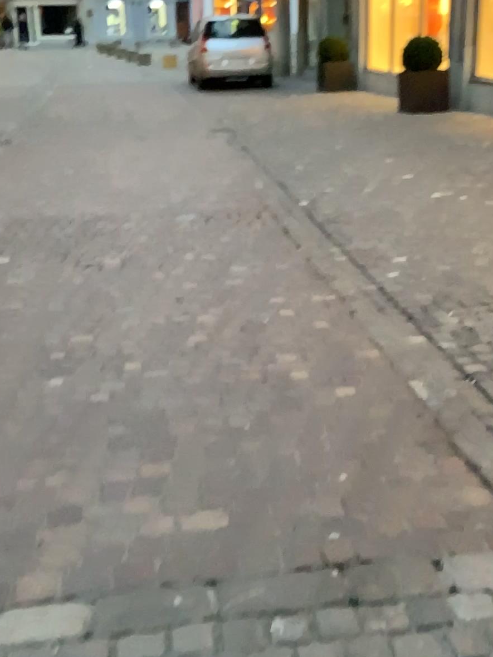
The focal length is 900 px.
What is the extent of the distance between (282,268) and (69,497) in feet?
8.53

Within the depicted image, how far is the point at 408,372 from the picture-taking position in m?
3.42

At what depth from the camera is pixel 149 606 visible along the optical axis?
2071mm

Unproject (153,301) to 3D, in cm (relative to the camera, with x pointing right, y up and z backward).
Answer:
(-45, 13, -440)

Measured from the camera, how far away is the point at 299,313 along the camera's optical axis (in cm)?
415

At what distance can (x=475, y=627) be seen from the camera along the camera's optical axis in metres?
1.95

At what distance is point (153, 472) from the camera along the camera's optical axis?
8.86 ft

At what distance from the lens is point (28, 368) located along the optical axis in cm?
357

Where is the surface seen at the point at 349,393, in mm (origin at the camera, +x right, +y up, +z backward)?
(374, -235, -3224)

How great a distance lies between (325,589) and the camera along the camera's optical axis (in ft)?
6.88

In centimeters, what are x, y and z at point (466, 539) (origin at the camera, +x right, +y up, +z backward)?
(57, -55, -229)

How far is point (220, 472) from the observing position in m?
2.68

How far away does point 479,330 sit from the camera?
3.85 metres

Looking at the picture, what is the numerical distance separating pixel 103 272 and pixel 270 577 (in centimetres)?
306
